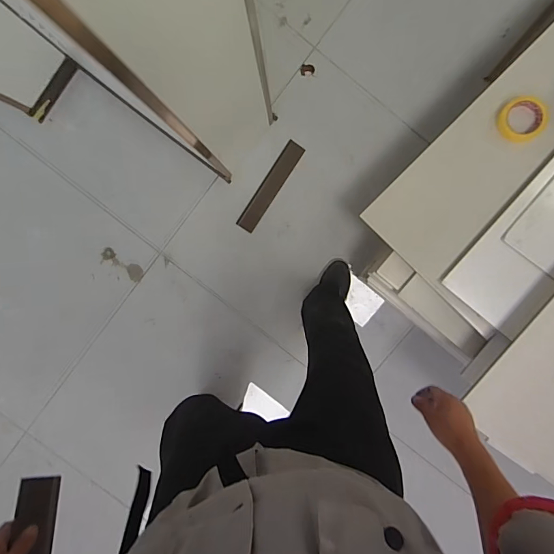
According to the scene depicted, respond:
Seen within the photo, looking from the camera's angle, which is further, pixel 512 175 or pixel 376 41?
pixel 376 41

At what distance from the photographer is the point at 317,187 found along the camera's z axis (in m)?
1.230

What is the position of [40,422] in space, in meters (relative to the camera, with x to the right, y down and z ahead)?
(-0.870, 0.536, 1.410)

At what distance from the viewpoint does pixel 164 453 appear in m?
0.835

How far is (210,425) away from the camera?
834 millimetres

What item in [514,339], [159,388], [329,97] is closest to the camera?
[514,339]

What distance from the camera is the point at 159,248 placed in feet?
4.161

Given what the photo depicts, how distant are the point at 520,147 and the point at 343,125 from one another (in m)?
0.500

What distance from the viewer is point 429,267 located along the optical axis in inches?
39.71

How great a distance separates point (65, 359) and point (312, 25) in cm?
138.7

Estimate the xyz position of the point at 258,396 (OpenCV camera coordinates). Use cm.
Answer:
(-6.0, 39.4, 126.2)

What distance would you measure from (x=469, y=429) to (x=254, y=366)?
83.4 centimetres

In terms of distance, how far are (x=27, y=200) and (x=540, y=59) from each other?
5.073ft

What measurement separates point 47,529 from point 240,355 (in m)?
0.771

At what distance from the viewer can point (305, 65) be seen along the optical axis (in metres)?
1.203

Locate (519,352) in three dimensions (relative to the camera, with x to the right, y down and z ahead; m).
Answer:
(0.580, 0.180, 0.917)

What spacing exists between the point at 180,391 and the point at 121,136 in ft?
2.813

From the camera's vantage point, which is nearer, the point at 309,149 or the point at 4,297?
the point at 309,149

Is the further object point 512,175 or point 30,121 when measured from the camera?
point 30,121

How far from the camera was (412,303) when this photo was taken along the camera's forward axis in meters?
1.033

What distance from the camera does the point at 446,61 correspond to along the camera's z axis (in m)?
1.248

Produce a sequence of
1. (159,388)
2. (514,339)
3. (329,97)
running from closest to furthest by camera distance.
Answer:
1. (514,339)
2. (329,97)
3. (159,388)

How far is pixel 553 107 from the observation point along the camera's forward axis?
0.928 meters
